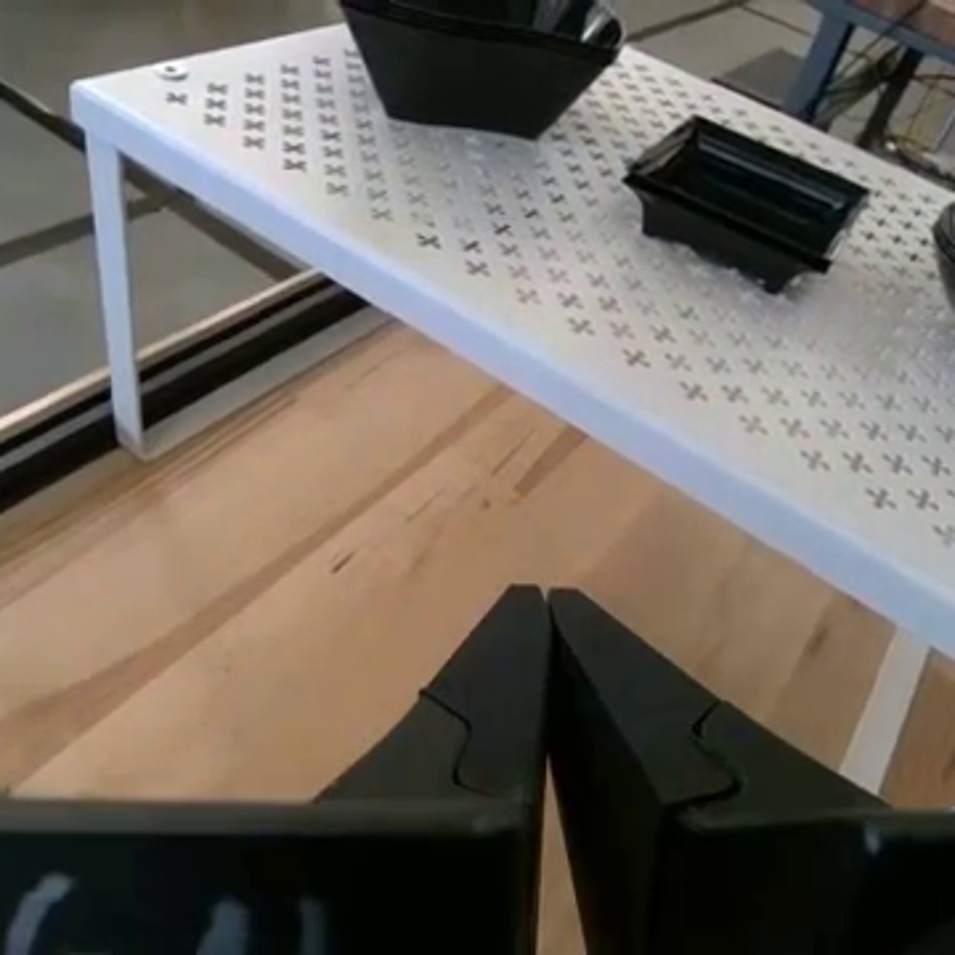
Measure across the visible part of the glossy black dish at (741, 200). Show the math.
Real size: about 6.0 cm
Edge pixels: (640, 159), (834, 246)
Apparent size = sqrt((834 - 640)^2 + (246 - 159)^2) = 213 px
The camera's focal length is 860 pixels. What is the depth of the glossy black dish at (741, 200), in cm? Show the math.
Distance = focal length * real size / apparent size = 860 * 6.0 / 213 = 24.2 cm
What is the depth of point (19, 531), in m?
0.316
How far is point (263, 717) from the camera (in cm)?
28.6
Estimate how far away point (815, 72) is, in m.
1.574
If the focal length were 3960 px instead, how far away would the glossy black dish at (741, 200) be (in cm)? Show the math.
Distance = focal length * real size / apparent size = 3960 * 6.0 / 213 = 111.5 cm
